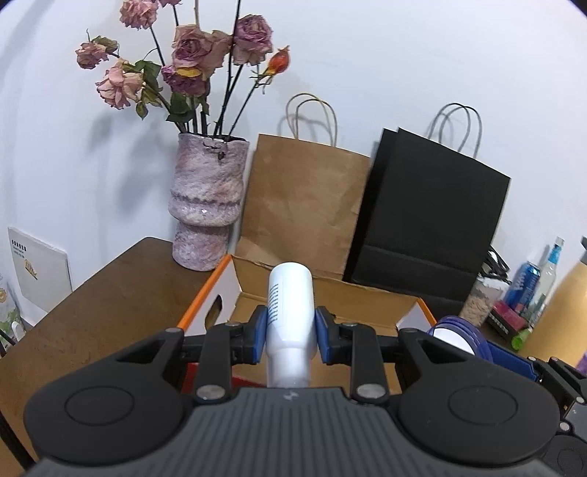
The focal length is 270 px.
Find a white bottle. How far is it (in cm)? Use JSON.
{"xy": [290, 345], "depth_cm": 12.6}
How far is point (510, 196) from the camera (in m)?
0.487
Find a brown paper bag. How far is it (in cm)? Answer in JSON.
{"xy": [302, 202], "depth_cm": 46.8}
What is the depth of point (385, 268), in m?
0.449
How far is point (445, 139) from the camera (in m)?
0.464
